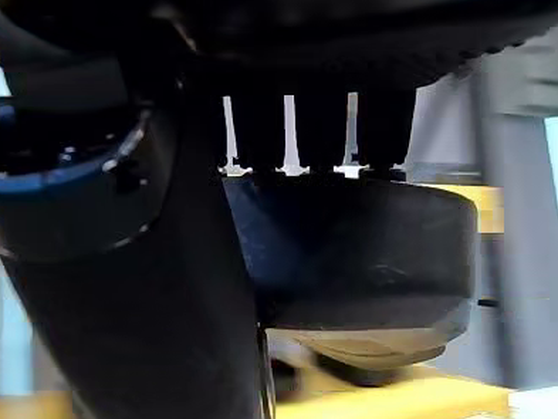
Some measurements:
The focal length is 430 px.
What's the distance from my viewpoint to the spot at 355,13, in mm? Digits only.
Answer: 53
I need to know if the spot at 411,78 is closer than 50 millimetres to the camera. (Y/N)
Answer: N
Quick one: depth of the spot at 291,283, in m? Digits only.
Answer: 0.089
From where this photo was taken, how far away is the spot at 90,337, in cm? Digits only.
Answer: 6.9
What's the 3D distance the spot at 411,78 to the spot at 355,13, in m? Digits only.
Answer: 0.034
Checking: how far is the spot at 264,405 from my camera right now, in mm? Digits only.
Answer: 100
